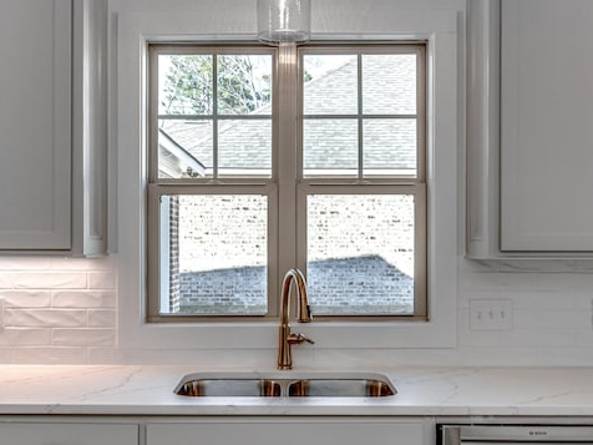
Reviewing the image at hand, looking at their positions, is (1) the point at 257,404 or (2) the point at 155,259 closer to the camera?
(1) the point at 257,404

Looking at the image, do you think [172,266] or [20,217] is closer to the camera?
[20,217]

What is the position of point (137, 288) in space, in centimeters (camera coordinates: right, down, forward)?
(-59, 25, 270)

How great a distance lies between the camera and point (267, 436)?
6.90ft

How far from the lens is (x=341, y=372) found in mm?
2625

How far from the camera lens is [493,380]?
96.8 inches

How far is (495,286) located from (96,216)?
1.50 metres

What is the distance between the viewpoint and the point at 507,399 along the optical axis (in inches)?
85.9

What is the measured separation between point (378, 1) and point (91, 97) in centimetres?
110

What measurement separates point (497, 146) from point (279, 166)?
2.66 feet

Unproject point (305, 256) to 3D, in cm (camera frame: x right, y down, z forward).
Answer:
(4, 13, 280)

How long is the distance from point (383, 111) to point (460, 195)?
44cm

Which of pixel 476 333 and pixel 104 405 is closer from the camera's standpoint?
pixel 104 405

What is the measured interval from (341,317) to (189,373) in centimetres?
62

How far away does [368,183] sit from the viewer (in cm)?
280

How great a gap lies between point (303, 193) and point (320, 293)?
39cm

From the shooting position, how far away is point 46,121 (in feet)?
7.83

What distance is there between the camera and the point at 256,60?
2818mm

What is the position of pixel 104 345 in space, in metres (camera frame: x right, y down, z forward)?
(-0.72, 0.46, 2.72)

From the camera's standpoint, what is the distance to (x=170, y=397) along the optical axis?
2.20m

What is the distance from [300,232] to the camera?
9.18 ft
